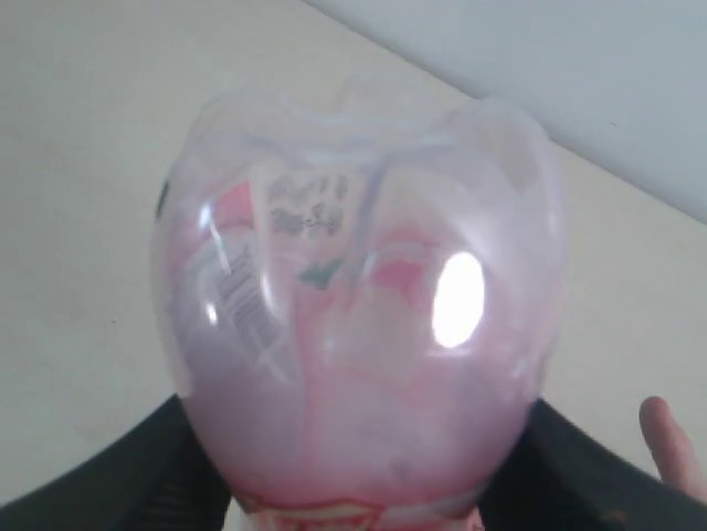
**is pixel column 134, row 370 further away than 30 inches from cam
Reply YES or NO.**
NO

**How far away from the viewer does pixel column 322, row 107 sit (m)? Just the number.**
0.513

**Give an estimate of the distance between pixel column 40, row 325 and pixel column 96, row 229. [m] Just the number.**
0.087

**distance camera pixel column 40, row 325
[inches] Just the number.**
17.0

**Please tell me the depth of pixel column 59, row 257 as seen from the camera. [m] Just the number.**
0.453

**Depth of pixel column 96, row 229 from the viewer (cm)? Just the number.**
46.3

